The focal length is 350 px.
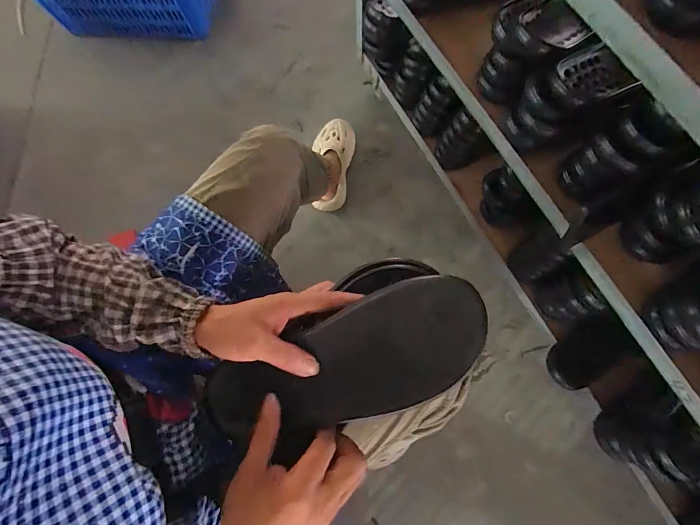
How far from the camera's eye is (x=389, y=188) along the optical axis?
39.51 inches

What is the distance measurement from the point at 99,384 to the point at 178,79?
53.16 inches

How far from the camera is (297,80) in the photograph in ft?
3.775

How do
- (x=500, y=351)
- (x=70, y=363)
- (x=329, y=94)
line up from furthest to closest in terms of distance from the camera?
(x=329, y=94), (x=500, y=351), (x=70, y=363)

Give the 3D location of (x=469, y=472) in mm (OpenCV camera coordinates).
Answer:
(269, 473, 786)

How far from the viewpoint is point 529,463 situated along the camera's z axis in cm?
78.5

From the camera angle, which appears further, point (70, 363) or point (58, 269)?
point (58, 269)

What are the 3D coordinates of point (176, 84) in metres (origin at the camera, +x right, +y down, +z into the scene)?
(-0.647, -0.664, 1.301)

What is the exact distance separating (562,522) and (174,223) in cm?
97.2

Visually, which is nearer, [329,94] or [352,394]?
[352,394]

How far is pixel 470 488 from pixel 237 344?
0.739 meters

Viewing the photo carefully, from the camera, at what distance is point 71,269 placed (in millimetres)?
341

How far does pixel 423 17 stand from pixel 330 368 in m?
0.700

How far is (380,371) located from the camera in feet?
1.092

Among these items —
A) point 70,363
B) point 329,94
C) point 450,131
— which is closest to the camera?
point 70,363

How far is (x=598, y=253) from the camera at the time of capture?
0.540 meters

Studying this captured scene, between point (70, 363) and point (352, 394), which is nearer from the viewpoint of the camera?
point (70, 363)

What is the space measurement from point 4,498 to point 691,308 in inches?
26.27

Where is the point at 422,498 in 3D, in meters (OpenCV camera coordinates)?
(0.160, 0.524, 0.774)

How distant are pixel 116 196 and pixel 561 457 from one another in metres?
1.543

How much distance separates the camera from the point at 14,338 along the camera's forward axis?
0.240 meters

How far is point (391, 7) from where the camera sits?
766mm

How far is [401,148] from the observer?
110.1 centimetres
